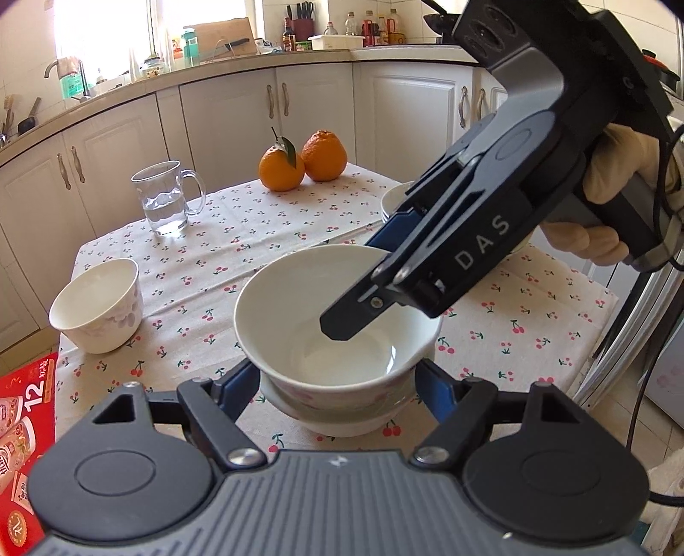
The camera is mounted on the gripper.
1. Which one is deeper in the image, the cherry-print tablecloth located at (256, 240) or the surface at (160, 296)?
the cherry-print tablecloth located at (256, 240)
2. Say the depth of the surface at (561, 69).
about 77 mm
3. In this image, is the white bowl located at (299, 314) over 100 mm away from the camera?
yes
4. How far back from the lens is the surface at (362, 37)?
about 1167 mm
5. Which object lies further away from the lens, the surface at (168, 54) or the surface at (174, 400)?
the surface at (168, 54)
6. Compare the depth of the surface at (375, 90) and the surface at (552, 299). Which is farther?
the surface at (375, 90)
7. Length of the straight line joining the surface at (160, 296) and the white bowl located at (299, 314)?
about 215 mm
